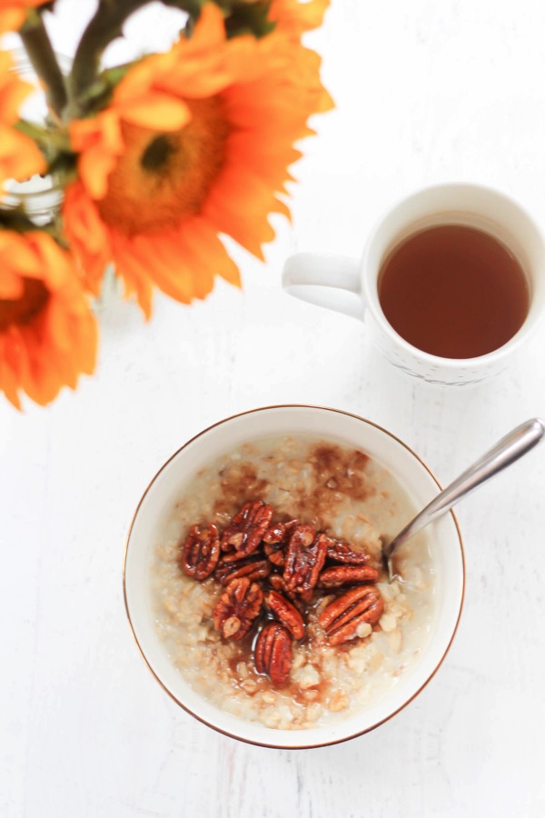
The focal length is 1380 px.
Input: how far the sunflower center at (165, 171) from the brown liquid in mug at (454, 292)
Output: About 18.5 centimetres
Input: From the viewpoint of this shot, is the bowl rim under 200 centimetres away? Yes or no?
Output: Yes
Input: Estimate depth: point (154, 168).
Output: About 47.6 centimetres
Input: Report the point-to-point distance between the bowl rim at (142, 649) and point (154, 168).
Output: About 22.7 centimetres
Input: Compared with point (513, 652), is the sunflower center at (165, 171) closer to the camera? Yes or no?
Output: Yes
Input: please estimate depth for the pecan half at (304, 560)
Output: About 62.9 centimetres
